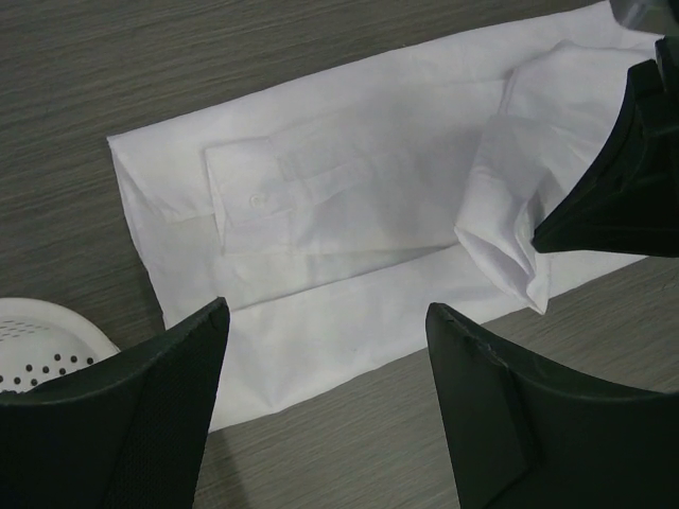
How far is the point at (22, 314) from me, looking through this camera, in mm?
255 millimeters
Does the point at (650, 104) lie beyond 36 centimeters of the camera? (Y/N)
N
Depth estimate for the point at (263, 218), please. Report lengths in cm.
36.1 centimeters
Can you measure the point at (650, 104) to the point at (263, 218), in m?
0.274 meters
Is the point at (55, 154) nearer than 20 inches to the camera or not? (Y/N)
Y
